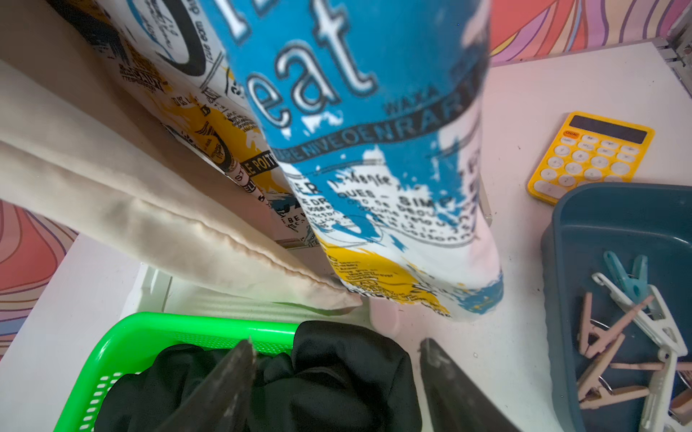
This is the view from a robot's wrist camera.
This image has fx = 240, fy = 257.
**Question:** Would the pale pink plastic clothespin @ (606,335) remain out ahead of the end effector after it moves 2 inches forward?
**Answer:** Yes.

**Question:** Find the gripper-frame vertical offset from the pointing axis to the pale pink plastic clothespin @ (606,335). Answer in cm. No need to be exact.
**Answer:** For the arm to point straight at the pale pink plastic clothespin @ (606,335), its up/down shift in the gripper's own frame is 11 centimetres down.

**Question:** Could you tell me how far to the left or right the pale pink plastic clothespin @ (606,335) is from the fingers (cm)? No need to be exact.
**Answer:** For the pale pink plastic clothespin @ (606,335): 26 centimetres to the right.

